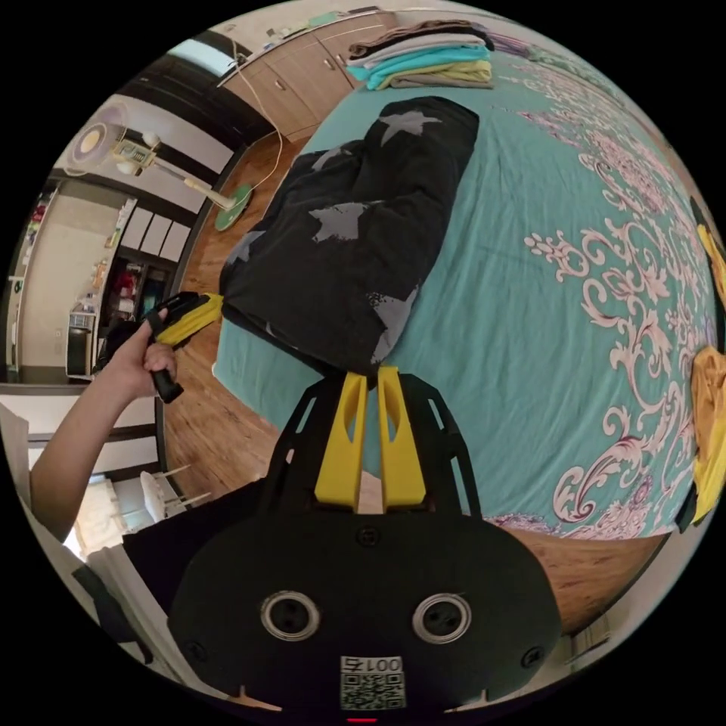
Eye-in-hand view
Depth-wise, the spot at (503, 240) or the spot at (228, 443): which comes first?
Options: the spot at (228, 443) | the spot at (503, 240)
Answer: the spot at (503, 240)
I want to know how far the spot at (197, 420) is from the camera.
Options: 761 mm | 405 mm | 2689 mm | 1431 mm
Answer: 1431 mm
How far from the spot at (494, 449) is the spot at (228, 443)?
Options: 919 mm | 1570 mm | 2681 mm
Answer: 1570 mm
What's the depth to the spot at (494, 449)?
Options: 979 mm | 454 mm | 211 mm
Answer: 211 mm
